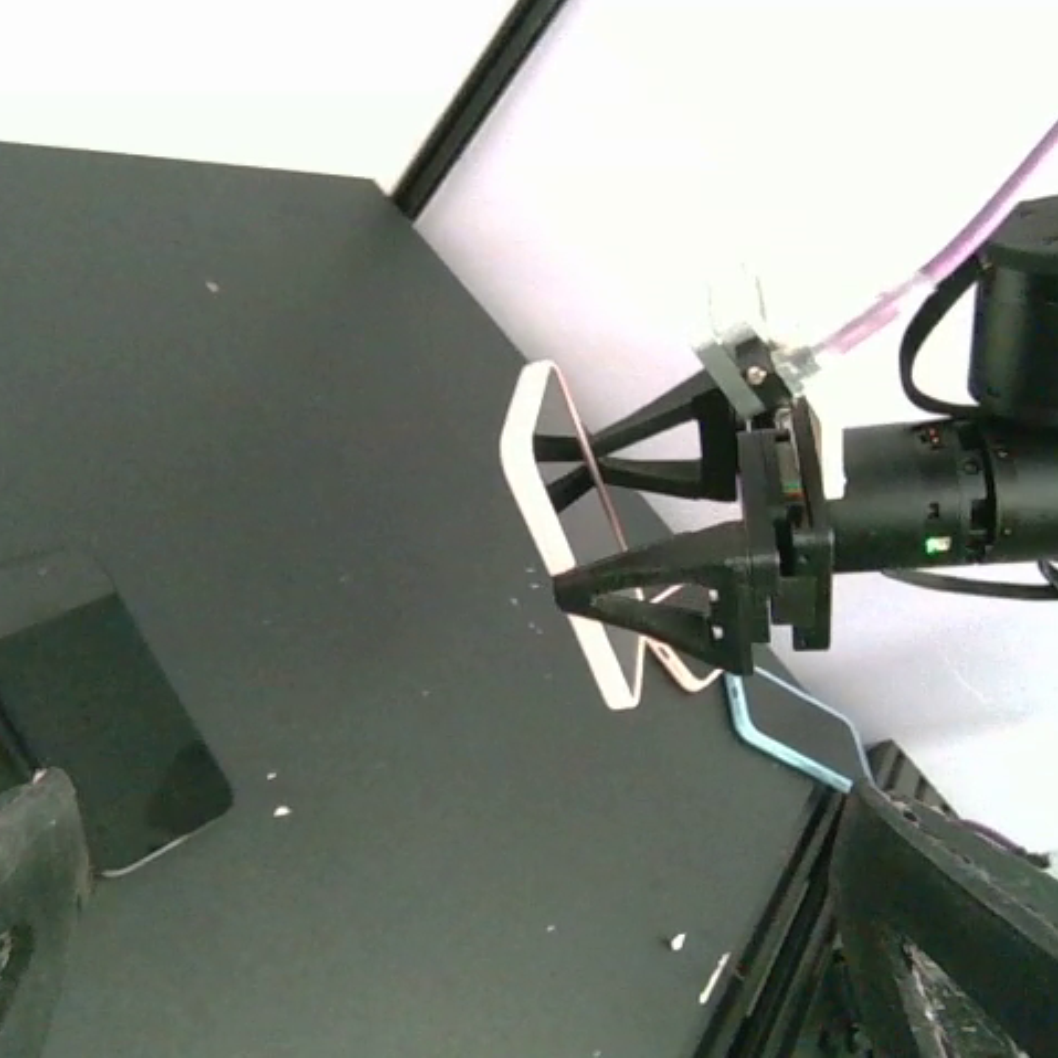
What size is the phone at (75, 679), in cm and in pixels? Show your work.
Physical span ≈ 14.7 cm
Opposite edges: (9, 565), (172, 846)
Span in the image = √((172 − 9)² + (846 − 565)²) = 325 px
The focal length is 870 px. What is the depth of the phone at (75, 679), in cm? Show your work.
Distance from the camera = focal length × physical span / span in the image = 870 × 14.7 / 325 = 39.4 cm
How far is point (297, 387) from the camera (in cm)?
60.3
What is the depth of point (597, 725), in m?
0.574
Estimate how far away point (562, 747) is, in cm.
54.2
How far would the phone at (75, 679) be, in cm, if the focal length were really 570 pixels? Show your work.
Distance from the camera = focal length × physical span / span in the image = 570 × 14.7 / 325 = 25.8 cm
